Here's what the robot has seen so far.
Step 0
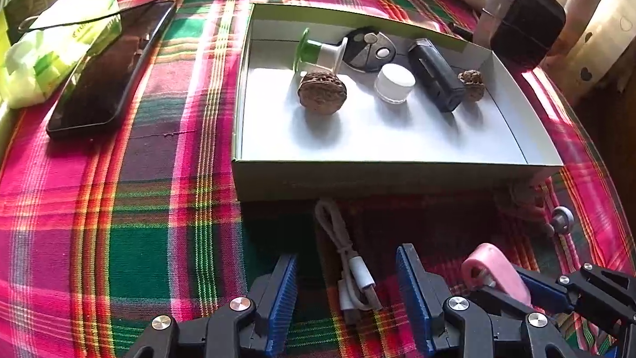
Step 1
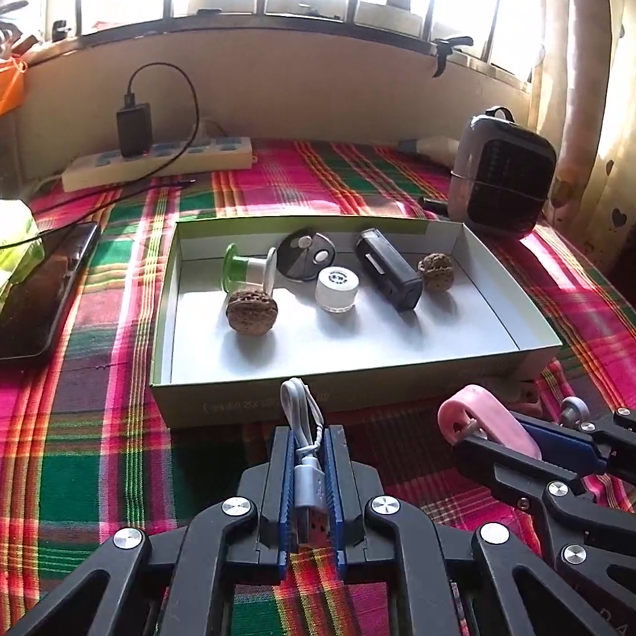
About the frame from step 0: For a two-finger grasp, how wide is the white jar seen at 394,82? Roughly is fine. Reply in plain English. I'd say 0.03 meters.
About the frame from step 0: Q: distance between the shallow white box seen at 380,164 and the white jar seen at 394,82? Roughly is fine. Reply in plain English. Just about 0.09 meters.
